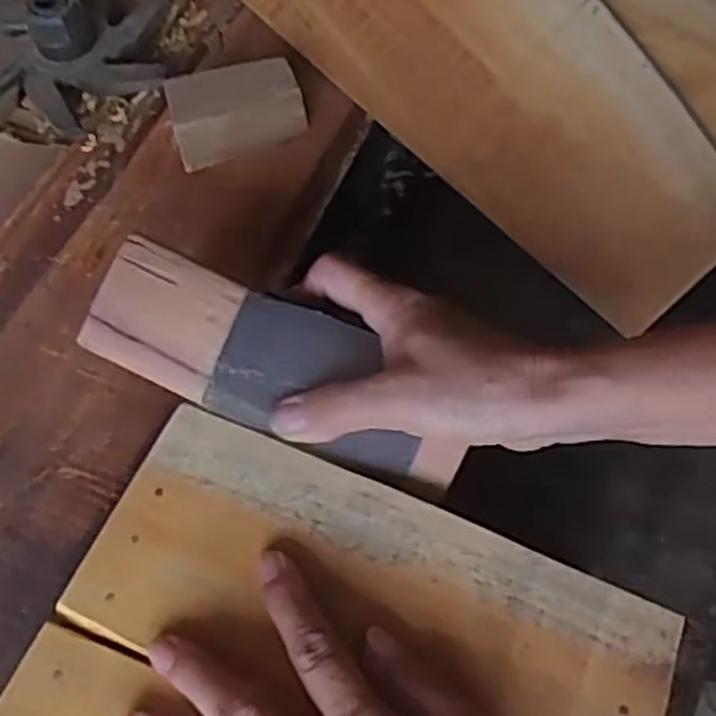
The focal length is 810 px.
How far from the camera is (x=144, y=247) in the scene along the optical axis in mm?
363

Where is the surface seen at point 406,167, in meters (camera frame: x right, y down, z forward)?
(0.031, -0.122, 0.514)

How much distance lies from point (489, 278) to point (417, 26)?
0.167 meters

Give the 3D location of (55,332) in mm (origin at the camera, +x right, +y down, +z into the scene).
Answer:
(-169, -14, 456)

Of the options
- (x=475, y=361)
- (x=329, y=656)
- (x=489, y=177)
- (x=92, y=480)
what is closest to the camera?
(x=329, y=656)

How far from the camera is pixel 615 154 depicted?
0.452 metres

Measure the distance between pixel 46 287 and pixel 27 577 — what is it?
163 mm

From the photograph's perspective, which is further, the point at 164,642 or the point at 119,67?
the point at 119,67

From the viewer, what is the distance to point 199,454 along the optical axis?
14.08 inches

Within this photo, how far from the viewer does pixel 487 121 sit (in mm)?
469

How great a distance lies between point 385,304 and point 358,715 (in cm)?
16.4

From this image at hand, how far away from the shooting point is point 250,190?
1.624 feet

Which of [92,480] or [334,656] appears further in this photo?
[92,480]

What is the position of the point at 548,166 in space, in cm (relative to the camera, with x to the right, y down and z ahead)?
(11.0, -11.1, 46.1)

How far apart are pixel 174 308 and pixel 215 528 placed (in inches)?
3.89

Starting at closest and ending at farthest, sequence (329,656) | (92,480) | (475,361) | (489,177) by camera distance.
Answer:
(329,656), (475,361), (92,480), (489,177)

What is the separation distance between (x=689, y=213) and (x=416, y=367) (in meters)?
0.209

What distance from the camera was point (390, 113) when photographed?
49.5 centimetres

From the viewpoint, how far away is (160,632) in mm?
326

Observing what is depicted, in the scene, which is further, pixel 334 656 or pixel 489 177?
pixel 489 177

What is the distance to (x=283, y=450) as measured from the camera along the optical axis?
0.357 meters

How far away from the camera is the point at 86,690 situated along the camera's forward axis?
31.9 cm

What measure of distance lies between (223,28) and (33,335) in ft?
0.832
